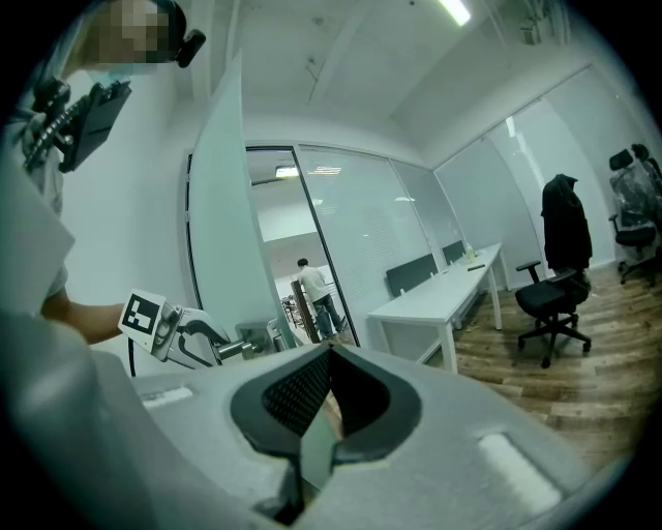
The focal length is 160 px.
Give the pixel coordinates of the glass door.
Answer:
(223,228)

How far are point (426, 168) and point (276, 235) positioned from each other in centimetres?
292.1

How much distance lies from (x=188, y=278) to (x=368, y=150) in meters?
2.05

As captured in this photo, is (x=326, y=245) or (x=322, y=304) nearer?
(x=326, y=245)

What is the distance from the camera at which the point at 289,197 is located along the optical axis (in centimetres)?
314.6

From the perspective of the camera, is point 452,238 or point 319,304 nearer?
point 452,238

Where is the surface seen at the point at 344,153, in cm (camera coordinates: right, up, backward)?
(11.3, 114.9, -140.8)

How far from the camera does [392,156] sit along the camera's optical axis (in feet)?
5.69

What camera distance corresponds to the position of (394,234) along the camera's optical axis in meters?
1.39

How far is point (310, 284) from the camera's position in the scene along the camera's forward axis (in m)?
2.65

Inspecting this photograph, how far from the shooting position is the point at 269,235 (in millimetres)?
2837

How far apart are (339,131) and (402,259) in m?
1.58

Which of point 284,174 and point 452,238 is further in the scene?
point 284,174

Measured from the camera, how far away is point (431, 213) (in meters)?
1.78

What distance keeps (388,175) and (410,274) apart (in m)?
1.16

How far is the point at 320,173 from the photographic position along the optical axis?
1.22 m

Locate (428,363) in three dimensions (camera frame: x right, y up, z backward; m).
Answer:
(0.874, -0.912, -1.172)

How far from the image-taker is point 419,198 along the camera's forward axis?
1.74 m
